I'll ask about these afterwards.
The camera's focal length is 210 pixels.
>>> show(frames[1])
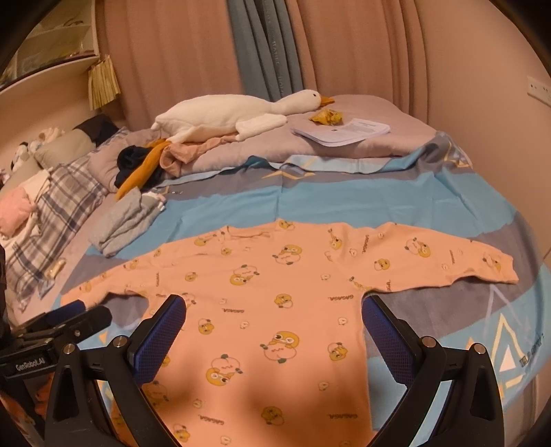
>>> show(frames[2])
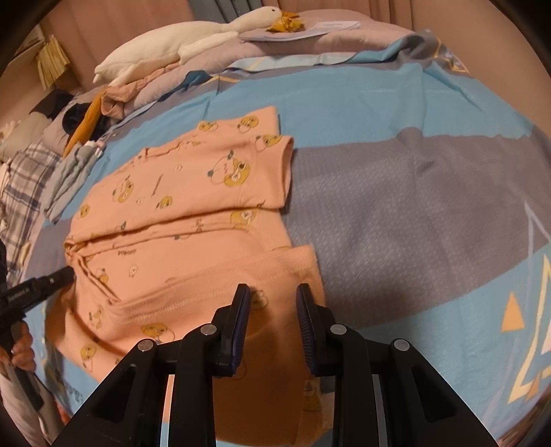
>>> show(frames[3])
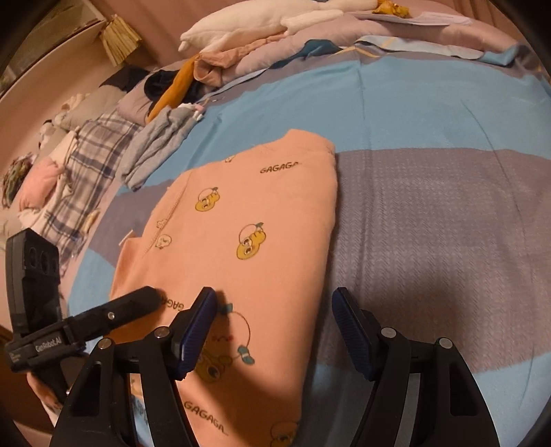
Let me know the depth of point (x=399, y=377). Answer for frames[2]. 0.049 meters
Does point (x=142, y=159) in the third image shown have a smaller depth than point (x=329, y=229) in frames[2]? nope
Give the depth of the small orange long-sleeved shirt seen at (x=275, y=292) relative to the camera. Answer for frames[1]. 0.312 meters
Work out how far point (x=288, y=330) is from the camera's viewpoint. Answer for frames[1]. 0.260 meters
